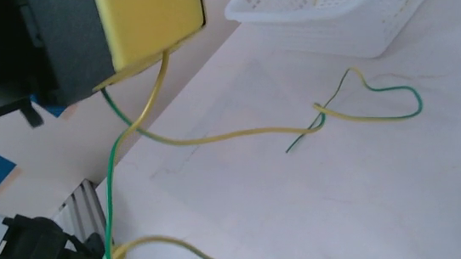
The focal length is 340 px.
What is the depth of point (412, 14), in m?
0.396
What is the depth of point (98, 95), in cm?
68.8
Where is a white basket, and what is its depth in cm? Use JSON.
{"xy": [305, 14], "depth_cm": 35.1}
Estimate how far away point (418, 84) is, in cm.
34.9
